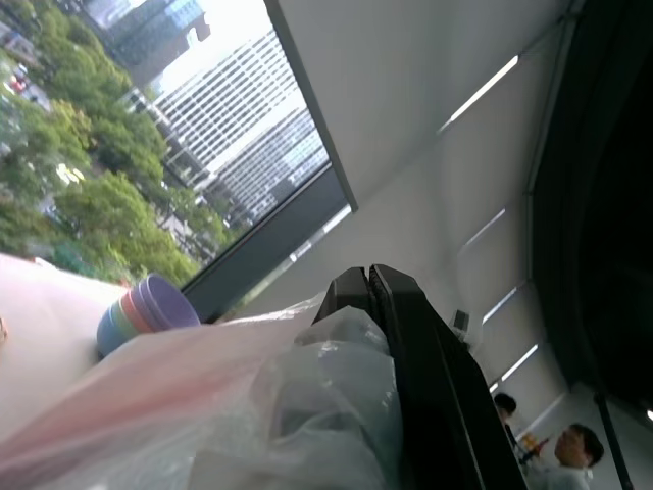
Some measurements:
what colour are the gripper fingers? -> The gripper fingers are black.
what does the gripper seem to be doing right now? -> It seems to be handling a clear plastic bag on a table.
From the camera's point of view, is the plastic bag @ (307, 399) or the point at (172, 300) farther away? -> point at (172, 300)
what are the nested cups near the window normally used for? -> Cups like those are normally used for holding drinks.
